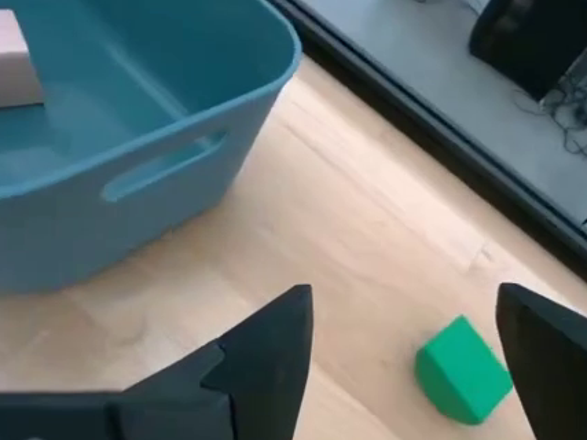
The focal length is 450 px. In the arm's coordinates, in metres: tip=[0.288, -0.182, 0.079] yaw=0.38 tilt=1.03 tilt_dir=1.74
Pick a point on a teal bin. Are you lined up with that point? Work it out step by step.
Teal bin: at (58, 180)
Going straight down, the gripper lands at: (310, 398)
Error right in the image ≈ -0.087 m
Error up in the image ≈ 0.024 m
Image right, in the arm's axes = (cos(yaw), sin(yaw)) = (cos(0.38), sin(0.38)) = (0.929, 0.371)
Image up, in the arm's axes = (-sin(yaw), cos(yaw)) = (-0.371, 0.929)
Move = error right × image right + error up × image up = -0.087 × (0.929, 0.371) + 0.024 × (-0.371, 0.929) = (-0.090, -0.010) m
Goal = tip + move = (0.288, -0.182) + (-0.090, -0.010) = (0.198, -0.192) m
Length of the move = √((-0.090)² + (-0.010)²) = 0.091 m
Lined up (within 0.02 m)? 0.091 ≥ 0.02, so no
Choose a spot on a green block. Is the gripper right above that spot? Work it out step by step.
Green block: at (463, 380)
Going straight down, the gripper lands at: (310, 398)
Error right in the image ≈ 0.059 m
Error up in the image ≈ 0.008 m
Image right, in the arm's axes = (cos(yaw), sin(yaw)) = (cos(0.38), sin(0.38)) = (0.929, 0.371)
Image up, in the arm's axes = (-sin(yaw), cos(yaw)) = (-0.371, 0.929)
Move = error right × image right + error up × image up = 0.059 × (0.929, 0.371) + 0.008 × (-0.371, 0.929) = (0.052, 0.029) m
Goal = tip + move = (0.288, -0.182) + (0.052, 0.029) = (0.340, -0.153) m
Length of the move = √(0.052² + 0.029²) = 0.060 m
Lined up (within 0.02 m)? 0.060 ≥ 0.02, so no
